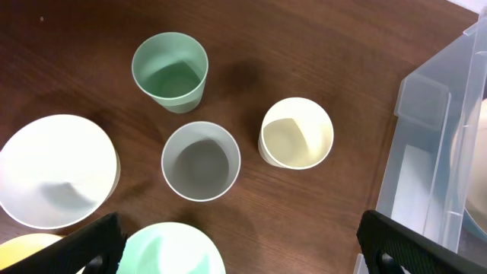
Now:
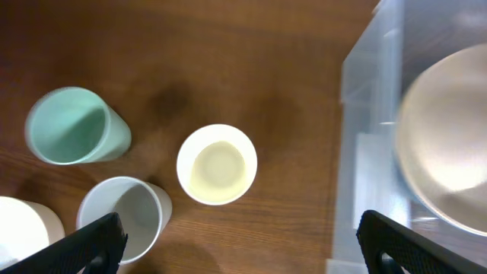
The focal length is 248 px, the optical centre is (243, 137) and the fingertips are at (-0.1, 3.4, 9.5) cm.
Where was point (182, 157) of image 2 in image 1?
[267, 120]
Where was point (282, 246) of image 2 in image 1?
[320, 232]
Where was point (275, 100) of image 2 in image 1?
[337, 98]
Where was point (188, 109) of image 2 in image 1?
[257, 86]
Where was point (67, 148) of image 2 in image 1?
[150, 88]
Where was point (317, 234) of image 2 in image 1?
[354, 228]
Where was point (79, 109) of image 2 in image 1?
[171, 56]
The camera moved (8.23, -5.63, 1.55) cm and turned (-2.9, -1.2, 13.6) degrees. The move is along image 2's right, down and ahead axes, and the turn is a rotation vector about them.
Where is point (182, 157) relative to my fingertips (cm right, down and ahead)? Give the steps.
Match in image 1: (267, 120)
Lens distortion: small
With the camera's turn undone = (267, 120) rotated by (2.9, 1.2, -13.6) degrees = (266, 102)
Shift in x = 266 - 182 = 84 px
Pixels from centre = 266 - 243 = 23 px
Depth = (focal length * move right - pixels from centre * move ahead) / shift = (248 * 8.23 - 23 * 1.55) / 84 = (2041.04 - 35.65) / 84 = 2005.39 / 84 = 23.9 cm
Right of the camera = (x - centre x) * depth / focal length = (182 - 243) * 23.9 / 248 = -5.9 cm
Down from the camera = (y - centre y) * depth / focal length = (157 - 137) * 23.9 / 248 = 1.9 cm
From the fingertips = (right, down, depth) - fingertips = (-5.9, 1.9, 23.9) - (-0.1, 3.4, 9.5) = (-5.8, -1.5, 14.4) cm
Is that point where the fingertips would close? no
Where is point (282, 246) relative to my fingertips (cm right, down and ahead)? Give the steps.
Match in image 1: (320, 232)
Lens distortion: small
With the camera's turn undone = (320, 232) rotated by (2.9, 1.2, -13.6) degrees = (343, 198)
Shift in x = 343 - 282 = 61 px
Pixels from centre = 343 - 243 = 100 px
Depth = (focal length * move right - pixels from centre * move ahead) / shift = (248 * 8.23 - 100 * 1.55) / 61 = (2041.04 - 155) / 61 = 1886.04 / 61 = 30.9 cm
Right of the camera: about 4.8 cm
Down from the camera: about 13.7 cm
From the fingertips = (right, down, depth) - fingertips = (4.8, 13.7, 30.9) - (-0.1, 3.4, 9.5) = (4.9, 10.3, 21.4) cm
Is that point where the fingertips would close? no
